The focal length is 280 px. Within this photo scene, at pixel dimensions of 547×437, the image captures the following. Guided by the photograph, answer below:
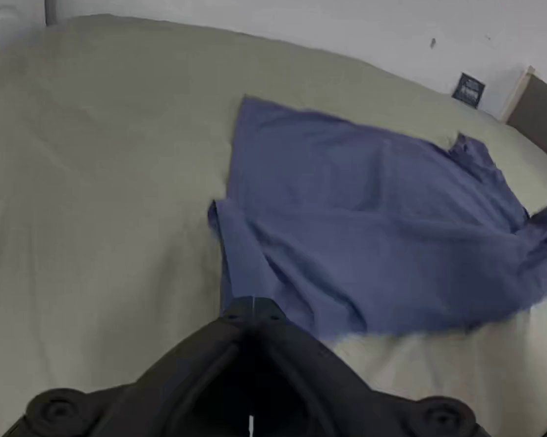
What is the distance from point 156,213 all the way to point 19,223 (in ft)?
0.458

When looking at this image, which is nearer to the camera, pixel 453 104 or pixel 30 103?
pixel 30 103

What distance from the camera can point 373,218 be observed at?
0.983 ft

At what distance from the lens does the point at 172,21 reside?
2.667ft

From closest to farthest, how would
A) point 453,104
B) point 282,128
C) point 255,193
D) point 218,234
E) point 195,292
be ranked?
point 195,292, point 218,234, point 255,193, point 282,128, point 453,104

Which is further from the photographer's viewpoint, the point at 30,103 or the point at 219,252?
the point at 30,103

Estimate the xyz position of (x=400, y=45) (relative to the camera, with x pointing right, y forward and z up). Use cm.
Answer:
(53.0, 90.4, 68.0)

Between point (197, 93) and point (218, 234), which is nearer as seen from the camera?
point (218, 234)

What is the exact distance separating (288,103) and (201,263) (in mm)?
342

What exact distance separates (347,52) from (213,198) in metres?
0.984

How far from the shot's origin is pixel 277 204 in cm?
28.1

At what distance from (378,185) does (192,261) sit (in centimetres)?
24.8

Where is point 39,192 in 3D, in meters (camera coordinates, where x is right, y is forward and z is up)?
(-0.236, 0.214, 0.019)

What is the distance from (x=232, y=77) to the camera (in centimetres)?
48.1

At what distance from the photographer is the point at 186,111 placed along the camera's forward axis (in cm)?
36.2

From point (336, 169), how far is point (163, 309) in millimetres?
259

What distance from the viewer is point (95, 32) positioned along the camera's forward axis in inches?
21.79

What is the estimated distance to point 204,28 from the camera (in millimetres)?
778

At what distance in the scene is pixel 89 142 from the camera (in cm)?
27.4

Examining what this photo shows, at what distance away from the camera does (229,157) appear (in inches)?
12.56

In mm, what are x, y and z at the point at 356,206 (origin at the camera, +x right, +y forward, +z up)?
(95, 313, 12)

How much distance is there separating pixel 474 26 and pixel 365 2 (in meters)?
0.534

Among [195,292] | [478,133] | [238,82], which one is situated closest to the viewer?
[195,292]
